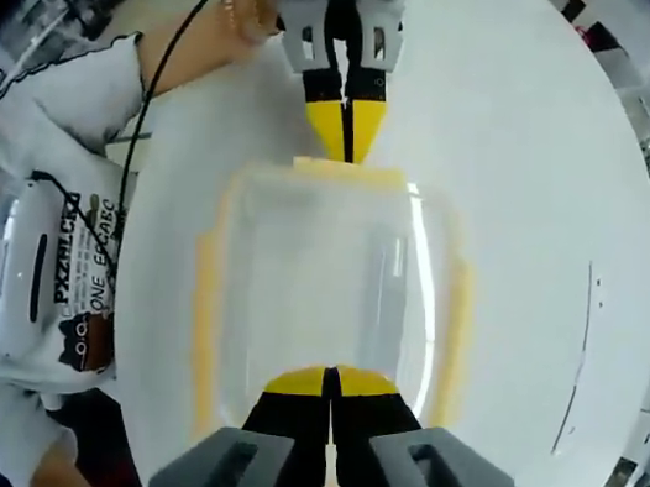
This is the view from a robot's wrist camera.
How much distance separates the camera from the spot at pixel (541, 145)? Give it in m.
approx. 0.248 meters
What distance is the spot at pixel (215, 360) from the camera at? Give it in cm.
approx. 19.5 centimeters
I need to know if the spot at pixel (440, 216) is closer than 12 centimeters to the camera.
no
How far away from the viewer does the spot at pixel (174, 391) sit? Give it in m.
approx. 0.188 meters
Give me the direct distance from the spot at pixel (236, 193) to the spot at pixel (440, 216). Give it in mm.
approx. 184 millimeters
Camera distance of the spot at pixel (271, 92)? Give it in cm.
approx. 23.8 centimeters
